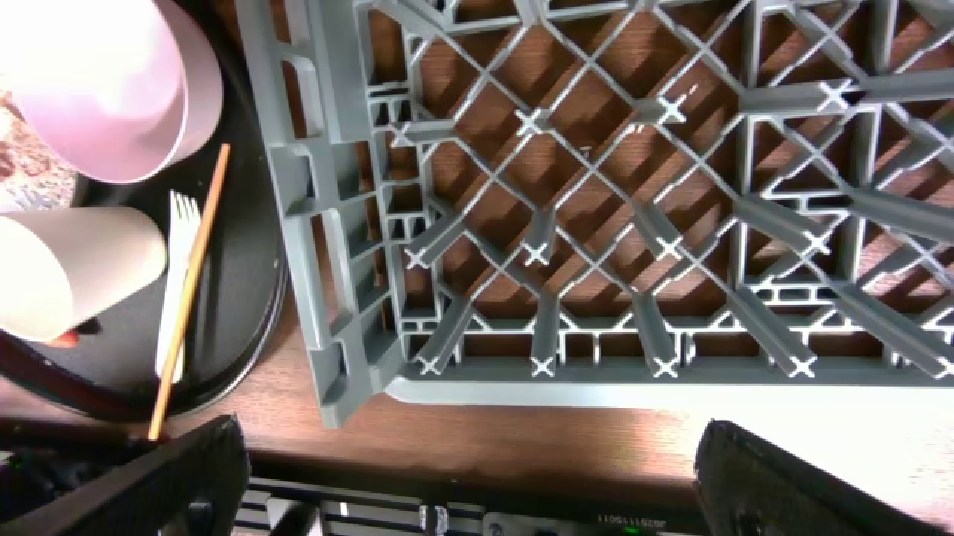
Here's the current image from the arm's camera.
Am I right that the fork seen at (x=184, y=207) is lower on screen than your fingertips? No.
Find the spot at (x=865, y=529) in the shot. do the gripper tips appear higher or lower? The gripper tips are higher in the shot.
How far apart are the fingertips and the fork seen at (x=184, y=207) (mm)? I'd put it at 317 mm.
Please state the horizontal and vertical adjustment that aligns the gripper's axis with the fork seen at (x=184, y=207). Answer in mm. To center the fork seen at (x=184, y=207) on the tool axis, the gripper moves 200 mm to the left and 29 mm down.
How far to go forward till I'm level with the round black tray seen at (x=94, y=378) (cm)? Around 25.4 cm to go.
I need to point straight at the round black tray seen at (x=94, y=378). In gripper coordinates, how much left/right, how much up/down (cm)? It's 32.0 cm to the left and 18.2 cm down.
